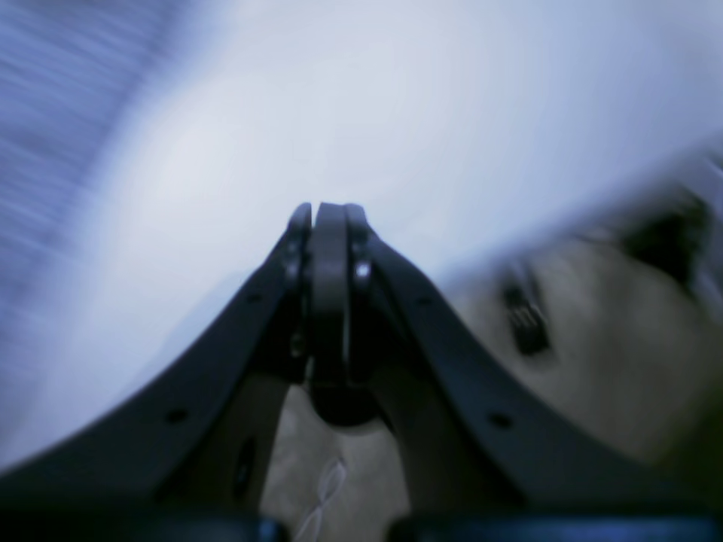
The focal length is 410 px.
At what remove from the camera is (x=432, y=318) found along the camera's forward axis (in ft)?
0.249

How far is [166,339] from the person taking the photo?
12.8cm

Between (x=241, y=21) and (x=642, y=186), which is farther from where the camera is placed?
(x=642, y=186)

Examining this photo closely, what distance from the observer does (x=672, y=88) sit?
19.8cm

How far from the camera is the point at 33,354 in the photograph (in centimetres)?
11.6

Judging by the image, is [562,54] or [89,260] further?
[562,54]

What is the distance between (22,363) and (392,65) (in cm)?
15.4

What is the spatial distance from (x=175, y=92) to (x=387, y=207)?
7.9cm

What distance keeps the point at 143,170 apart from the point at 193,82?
32 millimetres

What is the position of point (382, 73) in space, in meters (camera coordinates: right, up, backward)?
(0.007, 0.070, -0.147)

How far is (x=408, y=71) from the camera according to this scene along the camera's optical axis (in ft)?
0.492

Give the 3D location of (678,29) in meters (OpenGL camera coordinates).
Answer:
(0.146, 0.111, -0.197)

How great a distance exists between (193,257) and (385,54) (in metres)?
0.097

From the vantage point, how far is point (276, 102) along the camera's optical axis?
0.444ft

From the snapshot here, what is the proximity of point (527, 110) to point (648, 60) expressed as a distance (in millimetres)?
73

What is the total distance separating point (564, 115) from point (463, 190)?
5.7cm

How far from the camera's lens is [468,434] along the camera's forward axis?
5.4cm

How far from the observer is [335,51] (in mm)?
140

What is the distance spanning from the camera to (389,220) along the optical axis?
0.499 feet

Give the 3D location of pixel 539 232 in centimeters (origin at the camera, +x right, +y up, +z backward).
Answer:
(7.3, 1.6, -17.6)

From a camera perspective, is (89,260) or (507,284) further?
(507,284)
